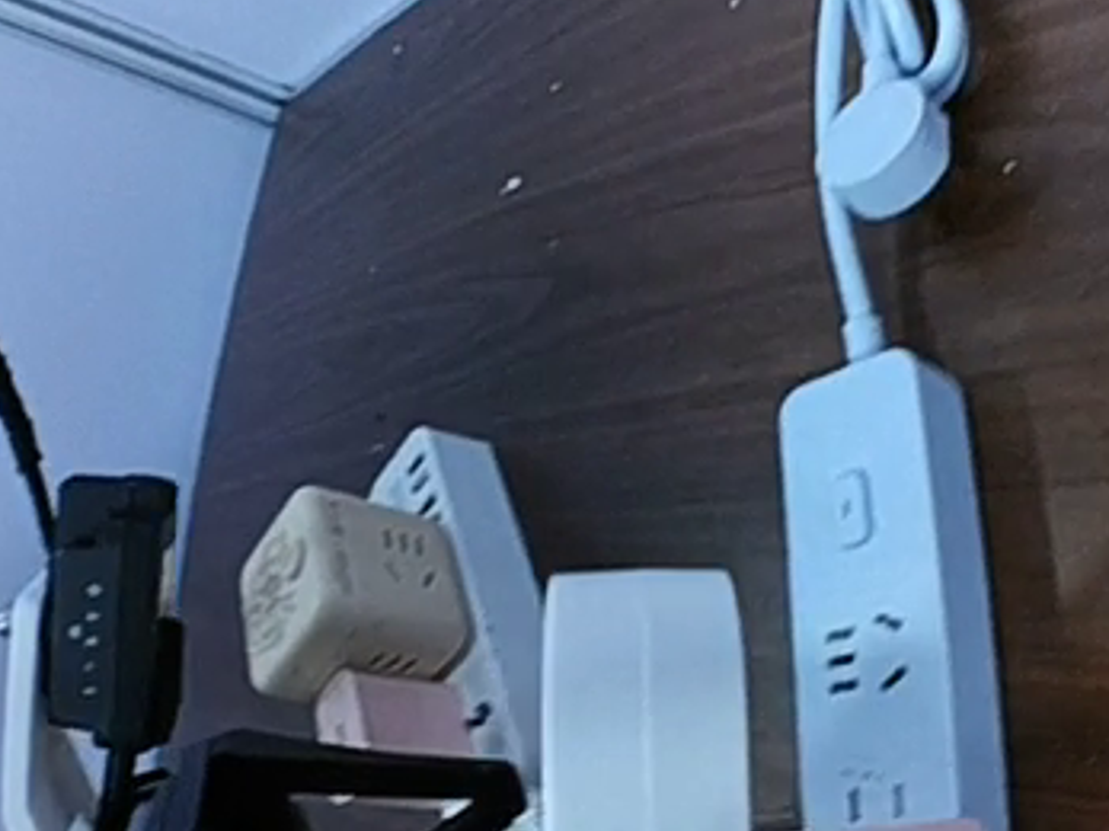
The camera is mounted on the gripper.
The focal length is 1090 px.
Would the white plug seen at [349, 583] make it through a 90 millimeters-wide passage?

Yes.

How far away does the white plug seen at [349, 583] sit from the point where this was shot in millimeters? A rough figure will do.

About 332 millimeters.

